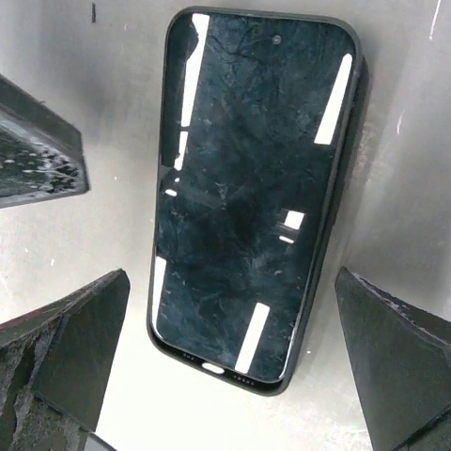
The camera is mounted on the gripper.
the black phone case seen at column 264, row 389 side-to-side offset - Right by 0.5 in.
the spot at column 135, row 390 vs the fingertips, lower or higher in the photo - Lower.
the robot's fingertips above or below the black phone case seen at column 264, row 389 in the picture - Above.
